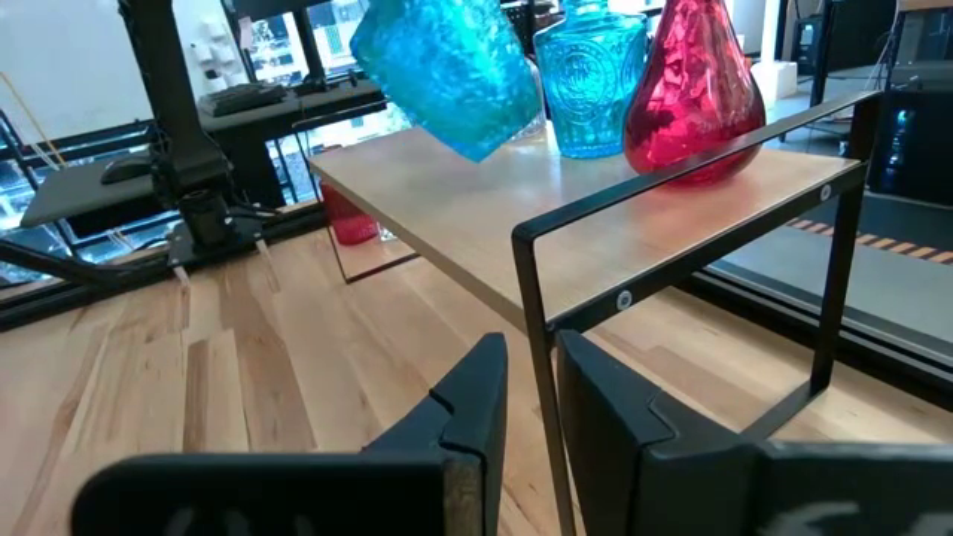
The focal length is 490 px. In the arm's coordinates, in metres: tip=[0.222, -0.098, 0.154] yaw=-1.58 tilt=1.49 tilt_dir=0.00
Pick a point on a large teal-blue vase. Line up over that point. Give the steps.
Large teal-blue vase: pixel (435, 46)
Going straight down, the gripper lands: below the image
Error right in the image ≈ -0.026 m
Error up in the image ≈ 0.180 m
Image right, in the arm's axes = (cos(yaw), sin(yaw)) = (cos(-1.58), sin(-1.58)) = (-0.009, -1.000)
Image up, in the arm's axes = (-sin(yaw), cos(yaw)) = (1.000, -0.009)
Move = error right * image right + error up * image up = -0.026 * (-0.009, -1.000) + 0.180 * (1.000, -0.009) = (0.180, 0.024) m
New position = tip + move = (0.222, -0.098) + (0.180, 0.024) = (0.402, -0.074) m
Distance to move = sqrt(0.180^2 + 0.024^2) = 0.182 m
Already lined up (within 0.02 m)? 0.182 >= 0.02, so no
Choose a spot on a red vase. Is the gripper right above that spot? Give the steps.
Red vase: pixel (696, 106)
Going straight down, the gripper lands: below the image
Error right in the image ≈ 0.094 m
Error up in the image ≈ 0.147 m
Image right, in the arm's axes = (cos(yaw), sin(yaw)) = (cos(-1.58), sin(-1.58)) = (-0.009, -1.000)
Image up, in the arm's axes = (-sin(yaw), cos(yaw)) = (1.000, -0.009)
Move = error right * image right + error up * image up = 0.094 * (-0.009, -1.000) + 0.147 * (1.000, -0.009) = (0.146, -0.095) m
New position = tip + move = (0.222, -0.098) + (0.146, -0.095) = (0.368, -0.193) m
Distance to move = sqrt(0.146^2 + (-0.095)^2) = 0.174 m
Lined up (within 0.02 m)? 0.174 >= 0.02, so no
